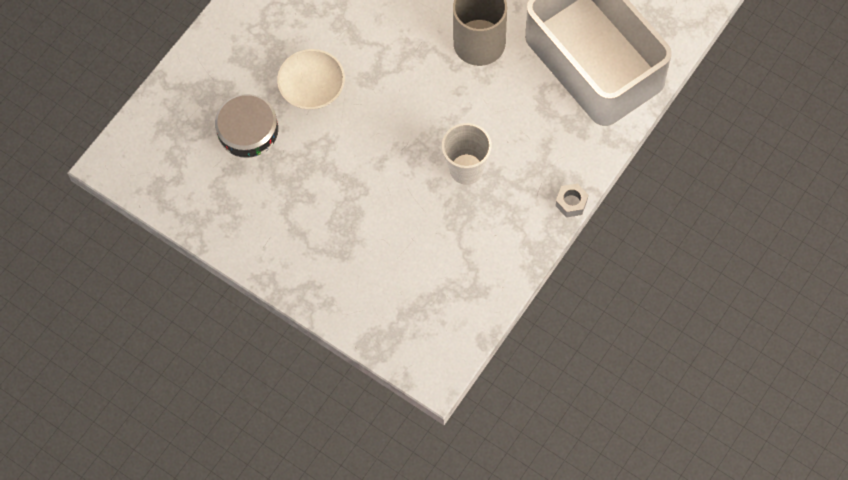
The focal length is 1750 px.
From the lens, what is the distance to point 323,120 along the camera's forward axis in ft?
7.980

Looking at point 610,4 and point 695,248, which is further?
point 695,248

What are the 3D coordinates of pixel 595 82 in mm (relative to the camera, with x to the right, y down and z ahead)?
(240, -220, 2442)

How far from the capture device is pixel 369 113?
243.5 centimetres

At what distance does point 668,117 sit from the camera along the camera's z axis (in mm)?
3411

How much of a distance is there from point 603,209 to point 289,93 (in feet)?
3.459

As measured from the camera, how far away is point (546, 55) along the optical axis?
243.0 centimetres

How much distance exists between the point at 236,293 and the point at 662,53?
3.884ft

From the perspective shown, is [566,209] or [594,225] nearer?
[566,209]

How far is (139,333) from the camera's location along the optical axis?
3263mm

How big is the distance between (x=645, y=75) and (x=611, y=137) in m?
0.107

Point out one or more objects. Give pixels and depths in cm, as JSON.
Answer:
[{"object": "can", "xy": [246, 125], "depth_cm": 239.3}, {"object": "bin", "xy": [599, 53], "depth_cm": 246.0}]

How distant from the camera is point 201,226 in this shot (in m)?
2.375

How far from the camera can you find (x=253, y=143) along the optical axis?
2.382 m

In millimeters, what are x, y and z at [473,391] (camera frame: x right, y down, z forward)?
(91, 278, 3205)

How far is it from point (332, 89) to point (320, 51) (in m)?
0.056

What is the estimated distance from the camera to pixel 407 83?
2.452 m

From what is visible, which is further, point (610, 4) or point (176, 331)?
point (176, 331)
